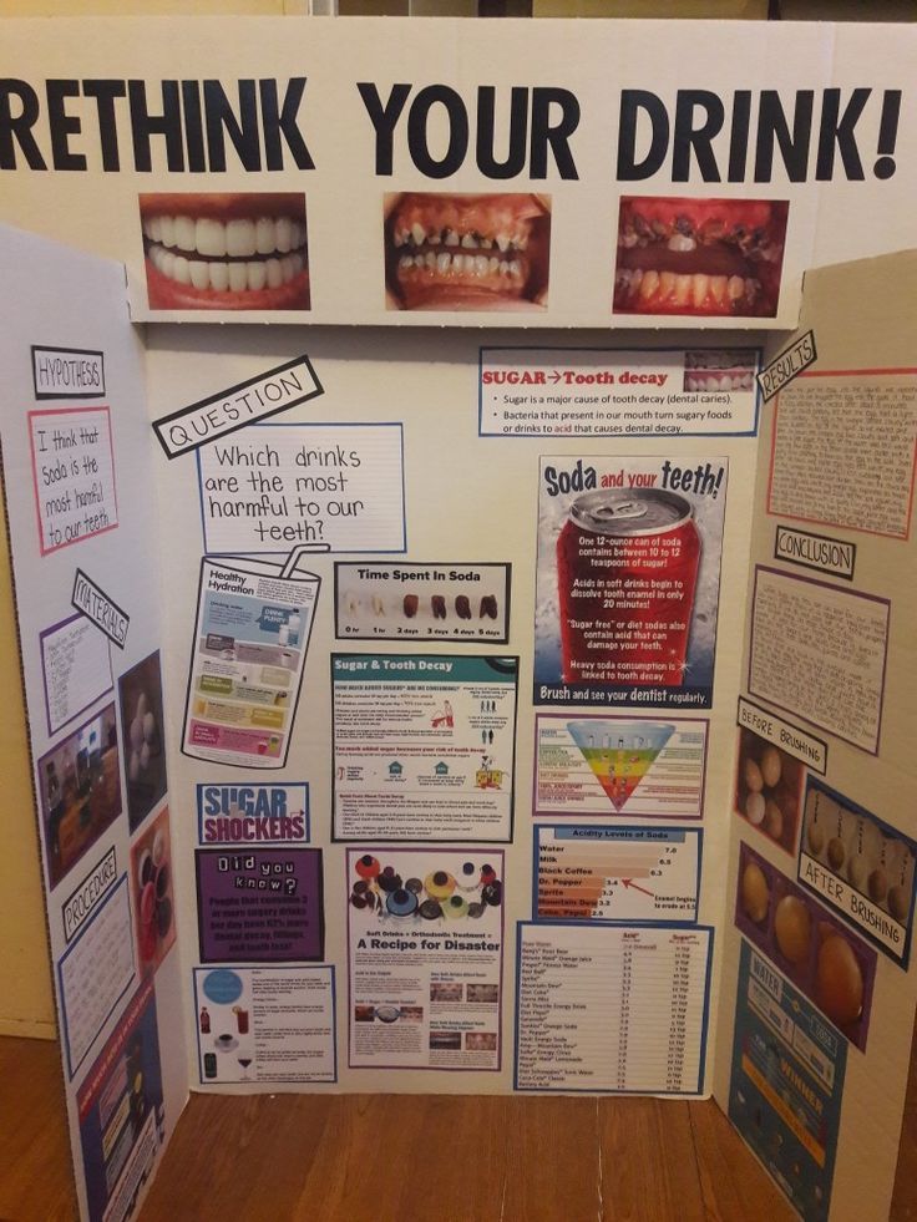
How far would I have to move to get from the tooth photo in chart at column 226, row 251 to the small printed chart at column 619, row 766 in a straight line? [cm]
65.9

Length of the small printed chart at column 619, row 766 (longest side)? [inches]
7.1

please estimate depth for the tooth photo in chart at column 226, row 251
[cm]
119.3

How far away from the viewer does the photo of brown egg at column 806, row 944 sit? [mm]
1237

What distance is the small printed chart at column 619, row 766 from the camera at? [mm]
1345

